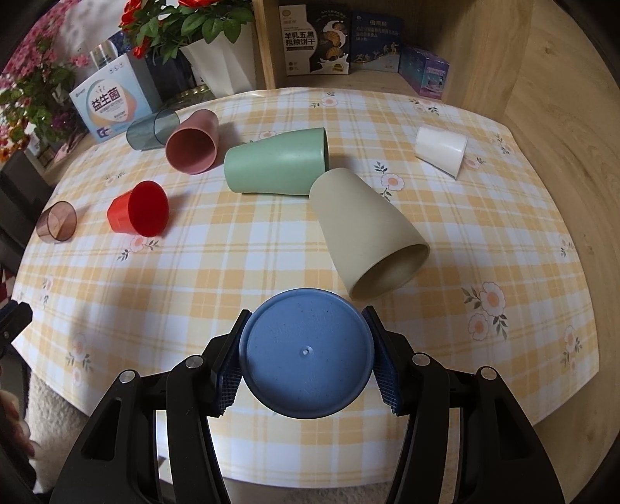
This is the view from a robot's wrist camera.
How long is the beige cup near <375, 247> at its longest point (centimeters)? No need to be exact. 12 cm.
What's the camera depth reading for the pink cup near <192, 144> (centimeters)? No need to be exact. 30 cm.
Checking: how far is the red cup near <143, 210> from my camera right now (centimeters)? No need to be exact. 23 cm.
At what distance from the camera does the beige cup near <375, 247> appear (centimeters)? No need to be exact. 15 cm.
